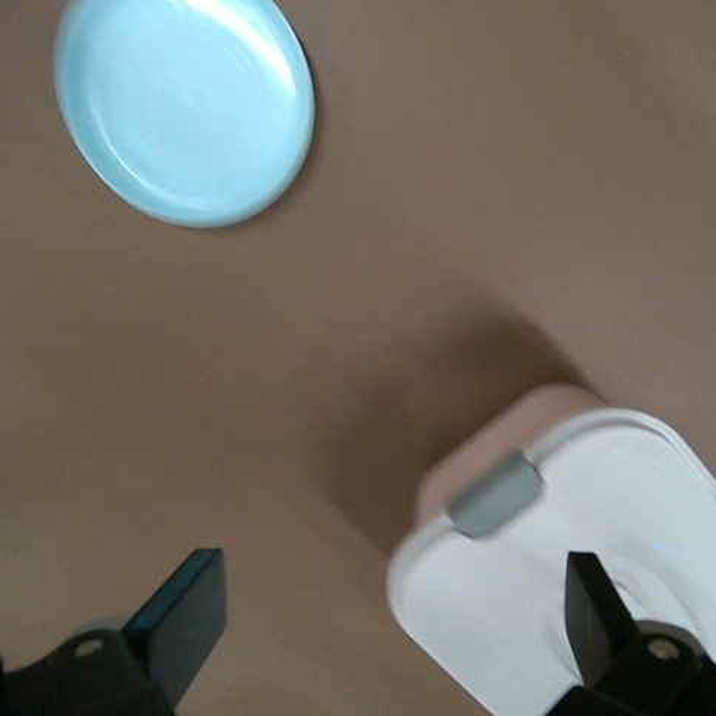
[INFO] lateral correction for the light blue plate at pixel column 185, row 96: left
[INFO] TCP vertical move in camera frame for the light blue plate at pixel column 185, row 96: up
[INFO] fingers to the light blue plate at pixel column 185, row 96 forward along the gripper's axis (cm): 29.8
